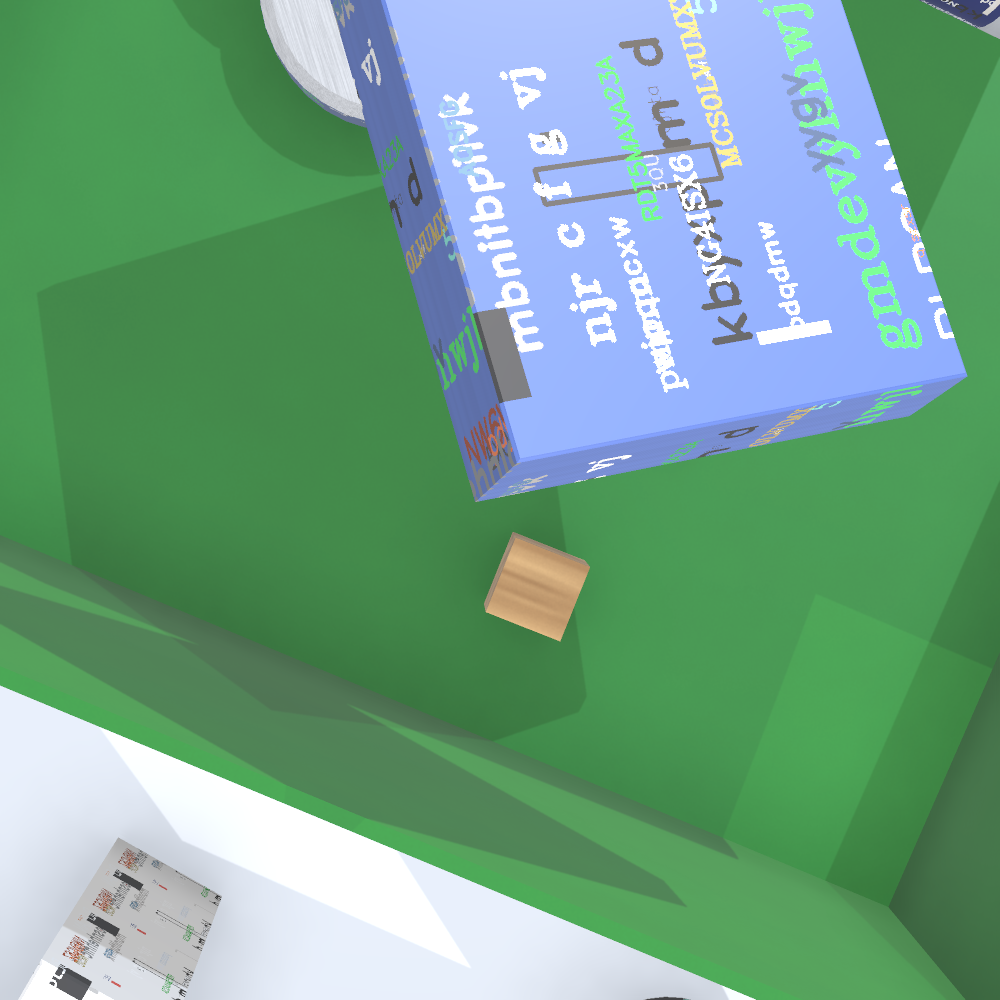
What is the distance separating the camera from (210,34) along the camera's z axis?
80.5 cm

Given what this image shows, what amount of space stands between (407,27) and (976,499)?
1.023 ft

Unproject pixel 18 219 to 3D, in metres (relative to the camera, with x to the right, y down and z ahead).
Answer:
(-0.156, -0.091, 0.807)

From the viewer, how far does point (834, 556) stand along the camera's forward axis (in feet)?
2.69

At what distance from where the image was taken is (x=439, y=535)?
817 mm

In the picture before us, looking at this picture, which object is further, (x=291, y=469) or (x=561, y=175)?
(x=291, y=469)

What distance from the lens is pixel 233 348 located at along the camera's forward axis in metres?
0.81

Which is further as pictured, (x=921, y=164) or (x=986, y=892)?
(x=921, y=164)

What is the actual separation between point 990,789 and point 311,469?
9.46 inches

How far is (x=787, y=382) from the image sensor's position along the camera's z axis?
599 mm

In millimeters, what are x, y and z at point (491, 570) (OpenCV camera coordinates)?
(-3, 23, 818)

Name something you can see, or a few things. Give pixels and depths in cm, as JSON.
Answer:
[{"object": "block", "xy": [536, 586], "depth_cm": 79.3}]

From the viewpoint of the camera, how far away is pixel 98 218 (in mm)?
808

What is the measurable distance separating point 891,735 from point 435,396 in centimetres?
18.9

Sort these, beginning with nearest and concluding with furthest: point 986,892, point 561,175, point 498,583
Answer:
point 561,175, point 986,892, point 498,583

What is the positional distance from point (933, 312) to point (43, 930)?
382mm

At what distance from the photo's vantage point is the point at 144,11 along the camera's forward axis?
2.638 ft

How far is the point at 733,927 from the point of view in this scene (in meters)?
0.67
